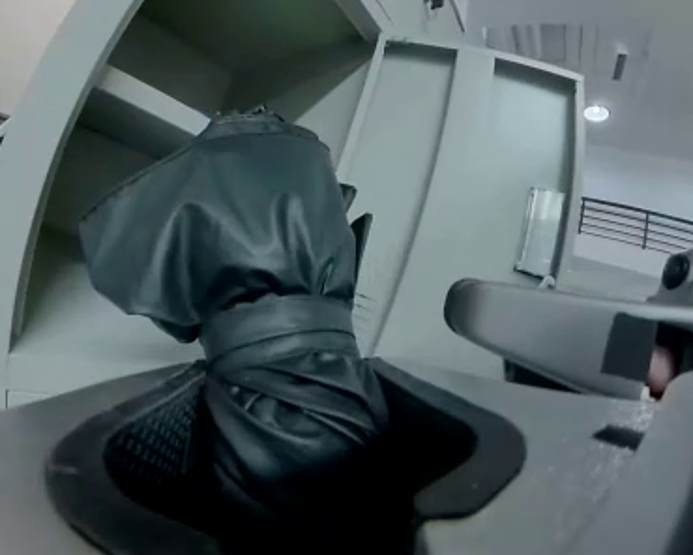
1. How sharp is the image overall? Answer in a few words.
Somewhat soft and slightly blurry
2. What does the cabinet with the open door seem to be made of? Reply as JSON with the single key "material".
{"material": "painted metal"}
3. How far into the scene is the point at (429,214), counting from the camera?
0.285 m
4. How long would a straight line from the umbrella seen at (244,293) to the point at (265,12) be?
0.434 m
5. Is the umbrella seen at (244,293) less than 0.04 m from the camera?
Nope
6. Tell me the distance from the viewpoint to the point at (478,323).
0.109 m
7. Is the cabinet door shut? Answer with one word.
No
